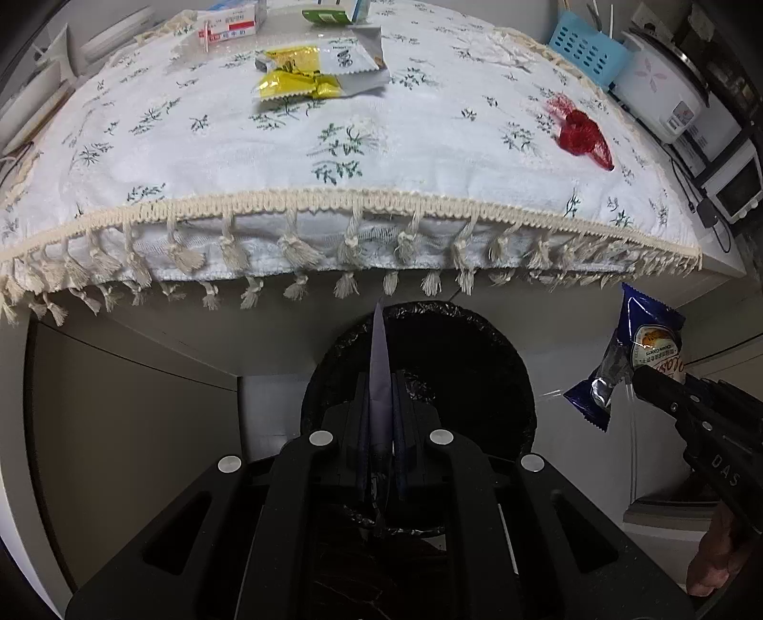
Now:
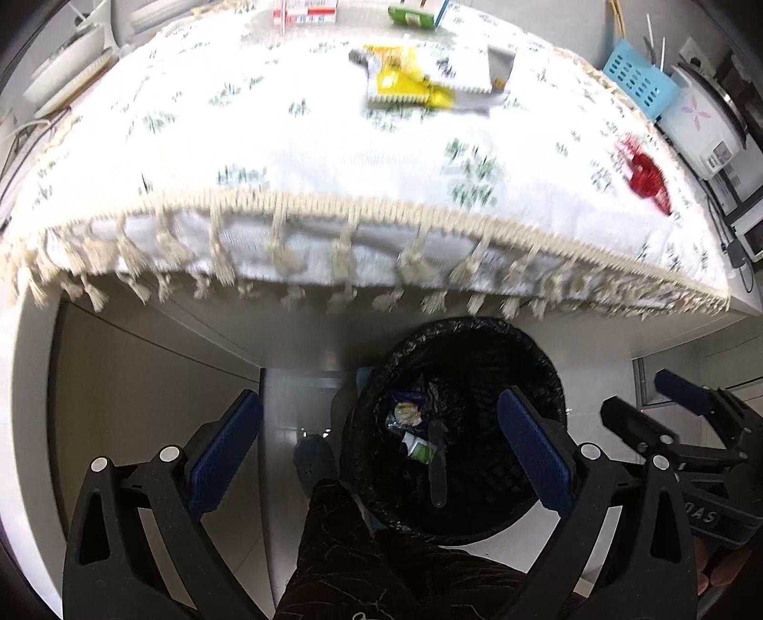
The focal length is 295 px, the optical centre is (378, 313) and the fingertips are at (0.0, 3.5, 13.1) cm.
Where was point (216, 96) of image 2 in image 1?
[140, 122]
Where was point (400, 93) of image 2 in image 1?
[282, 92]
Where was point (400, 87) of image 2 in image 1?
[282, 86]
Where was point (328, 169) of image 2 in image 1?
[208, 173]
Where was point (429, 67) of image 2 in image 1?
[328, 61]
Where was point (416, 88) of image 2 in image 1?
[302, 84]
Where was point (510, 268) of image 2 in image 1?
[398, 239]
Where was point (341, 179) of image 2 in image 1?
[218, 179]
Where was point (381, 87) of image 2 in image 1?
[261, 90]
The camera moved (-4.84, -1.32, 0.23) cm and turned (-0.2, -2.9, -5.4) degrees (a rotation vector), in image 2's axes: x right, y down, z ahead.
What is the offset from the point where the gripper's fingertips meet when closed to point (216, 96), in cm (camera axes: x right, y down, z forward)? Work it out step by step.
Match in image 1: (140, 122)
Lens distortion: too large to triangulate
Depth by eye ≈ 13.4 cm
Right of the camera ≈ -10.9 cm
Down from the camera ≈ -14.7 cm
Offset = (right, down, depth) − fingertips = (-10.9, -14.7, 13.4) − (0.0, 3.5, 13.1) = (-10.9, -18.2, 0.3) cm
Would closing now pinch that exact spot? no
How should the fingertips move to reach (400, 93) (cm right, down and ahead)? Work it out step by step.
Match in image 1: (282, 92)
Lens distortion: too large to triangulate
Depth by eye ≈ 12.7 cm
Right of the camera ≈ 1.2 cm
Down from the camera ≈ -12.0 cm
Offset = (right, down, depth) − fingertips = (1.2, -12.0, 12.7) − (0.0, 3.5, 13.1) = (1.2, -15.5, -0.4) cm
Would closing now pinch that exact spot? no
